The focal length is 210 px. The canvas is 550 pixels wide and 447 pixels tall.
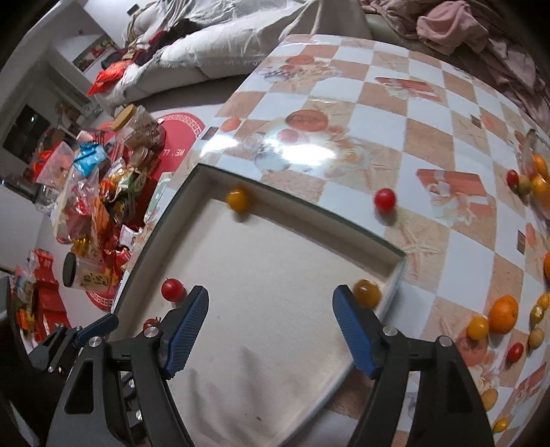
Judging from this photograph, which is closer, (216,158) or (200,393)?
(200,393)

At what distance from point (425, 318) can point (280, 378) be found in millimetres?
131

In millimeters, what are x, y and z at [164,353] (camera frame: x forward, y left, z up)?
(62, 39, -44)

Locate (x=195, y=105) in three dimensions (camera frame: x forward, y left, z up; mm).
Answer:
(1245, 532, 928)

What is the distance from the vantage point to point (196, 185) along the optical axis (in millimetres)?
211

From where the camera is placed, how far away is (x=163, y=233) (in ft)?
0.660

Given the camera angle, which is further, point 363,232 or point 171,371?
point 363,232

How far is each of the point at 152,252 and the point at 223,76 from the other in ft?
4.447

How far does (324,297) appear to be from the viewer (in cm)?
15.9

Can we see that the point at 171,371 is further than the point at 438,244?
No

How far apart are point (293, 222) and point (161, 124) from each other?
0.789 m

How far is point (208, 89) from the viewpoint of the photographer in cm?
127.0

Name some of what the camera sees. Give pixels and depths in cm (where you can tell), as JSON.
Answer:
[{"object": "shallow white tray", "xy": [275, 309], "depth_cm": 16.6}, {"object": "orange", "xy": [504, 314]}, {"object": "red tomato", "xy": [384, 199], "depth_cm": 15.4}, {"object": "checkered table", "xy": [430, 138], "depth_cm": 17.0}]

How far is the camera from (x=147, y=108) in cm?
153.4

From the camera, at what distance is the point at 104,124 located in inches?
24.75

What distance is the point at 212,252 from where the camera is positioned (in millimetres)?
200

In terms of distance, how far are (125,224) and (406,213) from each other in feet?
1.918

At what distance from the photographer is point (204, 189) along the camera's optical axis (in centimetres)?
22.3
